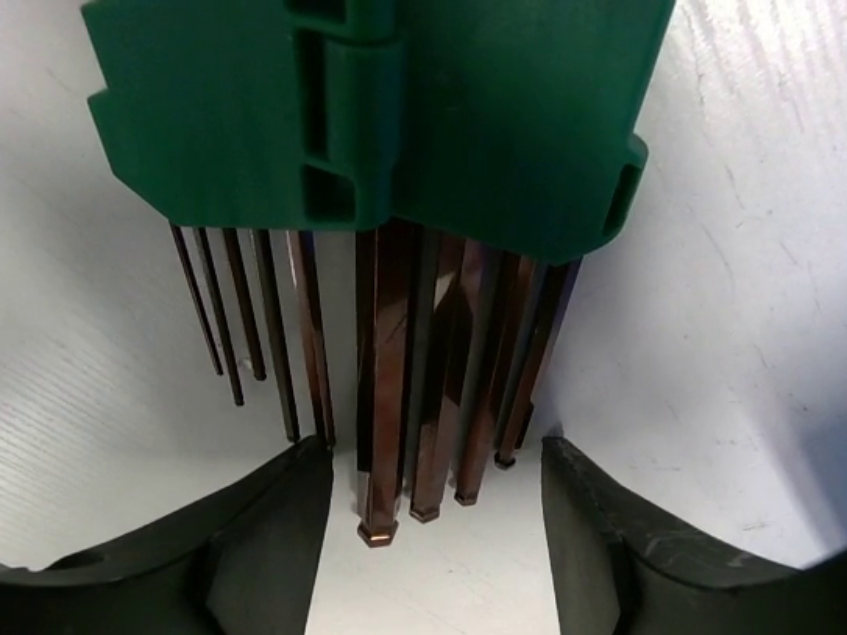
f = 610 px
sideways offset the blocky green moulded holder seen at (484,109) vs gripper I'd say 0.9cm right.
